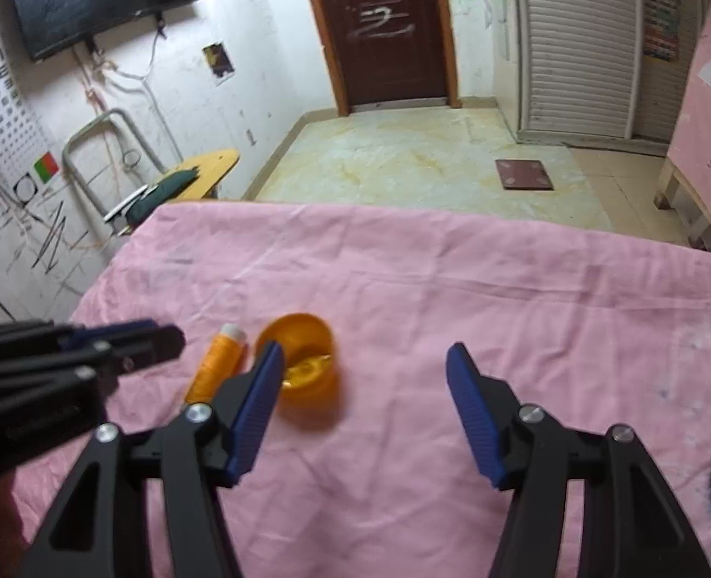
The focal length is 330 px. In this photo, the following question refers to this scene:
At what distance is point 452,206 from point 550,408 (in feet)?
4.515

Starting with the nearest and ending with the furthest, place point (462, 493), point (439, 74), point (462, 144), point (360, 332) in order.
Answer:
point (462, 493), point (360, 332), point (462, 144), point (439, 74)

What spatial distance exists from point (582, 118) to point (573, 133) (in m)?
0.115

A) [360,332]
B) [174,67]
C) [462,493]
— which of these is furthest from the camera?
[174,67]

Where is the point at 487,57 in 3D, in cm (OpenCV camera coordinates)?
(89.7, -157.0, 173.6)

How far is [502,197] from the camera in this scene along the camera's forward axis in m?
1.359

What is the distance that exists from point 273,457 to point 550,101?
198.3cm

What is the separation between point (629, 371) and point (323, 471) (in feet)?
0.509

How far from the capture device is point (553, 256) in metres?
0.166

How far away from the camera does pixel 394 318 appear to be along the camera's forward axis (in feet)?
0.576

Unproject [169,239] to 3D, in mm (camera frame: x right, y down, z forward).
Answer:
(-174, -44, 275)

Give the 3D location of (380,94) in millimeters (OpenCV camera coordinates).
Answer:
(179, -1441, 2173)

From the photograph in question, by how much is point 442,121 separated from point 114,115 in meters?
1.892

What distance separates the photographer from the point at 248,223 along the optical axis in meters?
0.254

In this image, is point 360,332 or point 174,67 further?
point 174,67

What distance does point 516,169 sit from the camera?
1.471 m

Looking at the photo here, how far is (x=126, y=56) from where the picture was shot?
2.521 ft

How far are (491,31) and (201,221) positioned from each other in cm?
232.0

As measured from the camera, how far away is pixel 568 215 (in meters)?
1.208

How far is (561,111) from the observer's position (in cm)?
140.0

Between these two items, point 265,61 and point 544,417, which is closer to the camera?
point 544,417

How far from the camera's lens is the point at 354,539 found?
11.0cm

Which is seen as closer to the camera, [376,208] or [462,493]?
[462,493]
